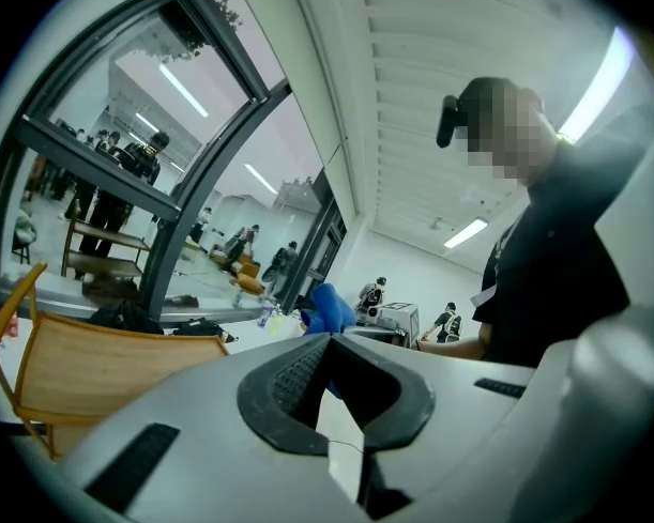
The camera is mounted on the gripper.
the surface at 323,134 observed depth (feet): 4
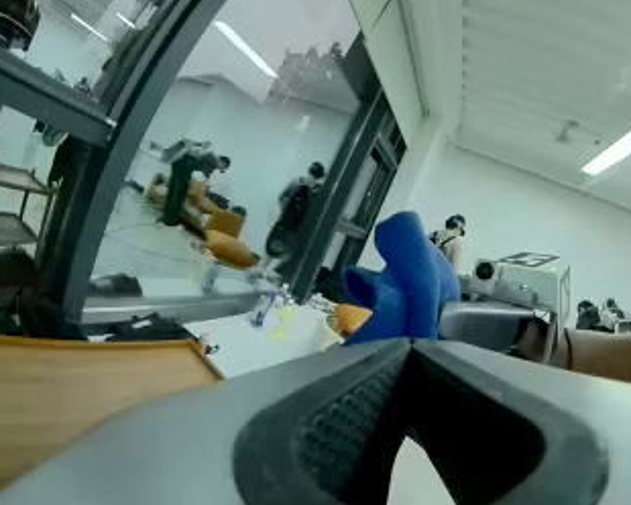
the surface at 583,227 observed depth (feet): 10
